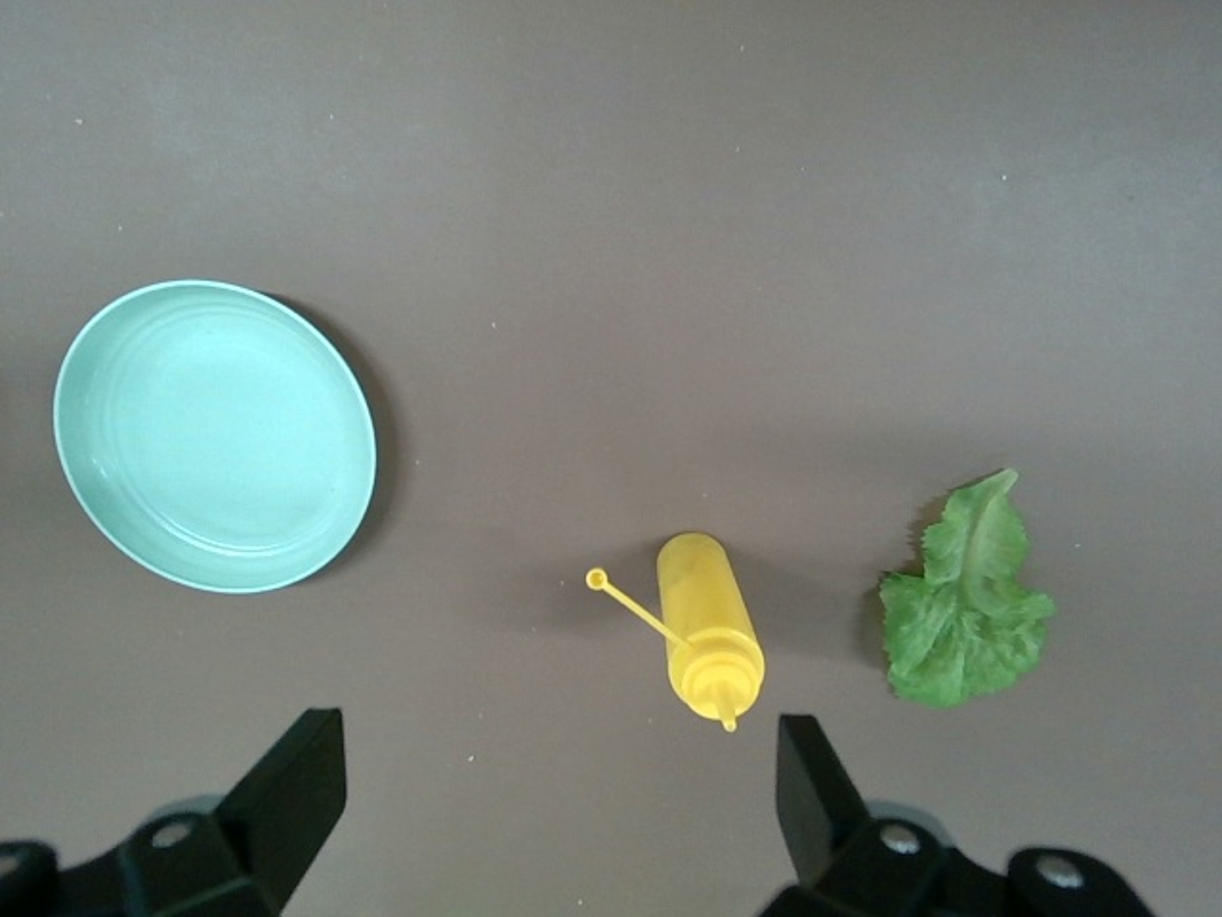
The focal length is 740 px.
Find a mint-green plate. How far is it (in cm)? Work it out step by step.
Position in the image: (214, 428)
Opposite edges: (95, 316), (334, 555)
Apparent size = √((334 - 95)² + (555 - 316)²) = 338 px
Physical size ≈ 19.9 cm
Distance from the camera = focal length · physical size / apparent size = 740 · 19.9 / 338 = 43.6 cm
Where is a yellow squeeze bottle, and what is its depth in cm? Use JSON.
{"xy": [715, 654], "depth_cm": 35.3}
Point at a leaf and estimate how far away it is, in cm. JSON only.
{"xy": [961, 625], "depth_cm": 49.8}
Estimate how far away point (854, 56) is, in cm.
41.9
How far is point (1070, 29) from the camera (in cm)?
41.4
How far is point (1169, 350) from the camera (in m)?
0.460
